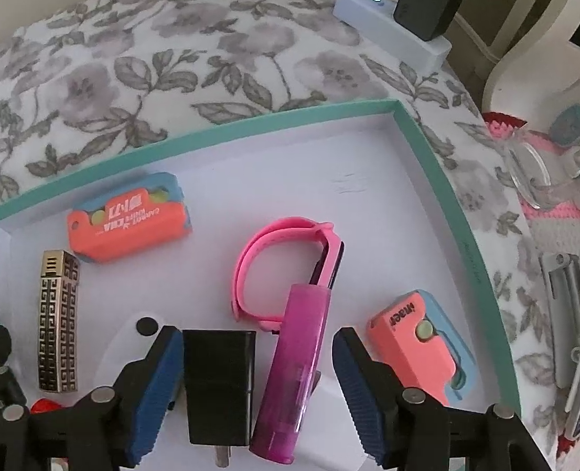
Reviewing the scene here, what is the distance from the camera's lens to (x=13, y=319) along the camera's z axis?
143 mm

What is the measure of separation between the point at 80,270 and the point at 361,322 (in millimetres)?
164

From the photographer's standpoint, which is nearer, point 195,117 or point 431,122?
point 195,117

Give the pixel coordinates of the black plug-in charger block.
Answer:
(219, 384)

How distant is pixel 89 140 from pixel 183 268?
0.410ft

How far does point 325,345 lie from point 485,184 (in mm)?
174

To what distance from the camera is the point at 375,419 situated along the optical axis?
71mm

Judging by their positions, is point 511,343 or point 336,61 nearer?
point 511,343

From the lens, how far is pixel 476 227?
7.90 inches

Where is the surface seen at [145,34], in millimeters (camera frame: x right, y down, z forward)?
(-128, -190, 237)

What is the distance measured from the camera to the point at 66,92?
204 millimetres

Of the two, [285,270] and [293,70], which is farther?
[293,70]

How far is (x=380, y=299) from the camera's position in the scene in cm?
17.4

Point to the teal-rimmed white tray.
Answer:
[433, 151]

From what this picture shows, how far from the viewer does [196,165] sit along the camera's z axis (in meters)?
0.188

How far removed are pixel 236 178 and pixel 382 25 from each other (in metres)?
0.203

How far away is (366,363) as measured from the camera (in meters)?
0.091

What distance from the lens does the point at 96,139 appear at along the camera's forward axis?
195mm

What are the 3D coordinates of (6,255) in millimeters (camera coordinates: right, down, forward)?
(-191, 12, 156)
